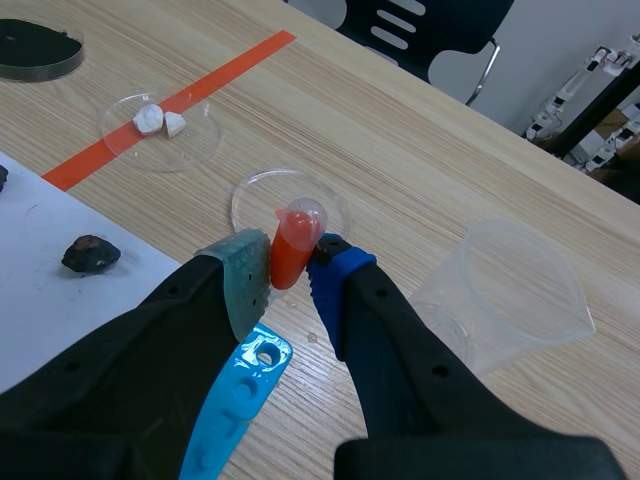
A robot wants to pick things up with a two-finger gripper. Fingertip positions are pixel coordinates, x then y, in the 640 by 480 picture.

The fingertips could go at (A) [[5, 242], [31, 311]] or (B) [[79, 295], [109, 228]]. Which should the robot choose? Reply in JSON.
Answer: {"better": "B", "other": "misses"}

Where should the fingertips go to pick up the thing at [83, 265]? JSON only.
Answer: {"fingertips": [[73, 290], [113, 235]]}

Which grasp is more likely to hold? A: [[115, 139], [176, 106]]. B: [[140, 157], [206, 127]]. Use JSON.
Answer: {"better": "A", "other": "slips"}

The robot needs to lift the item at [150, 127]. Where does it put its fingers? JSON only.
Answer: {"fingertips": [[127, 115], [188, 139]]}

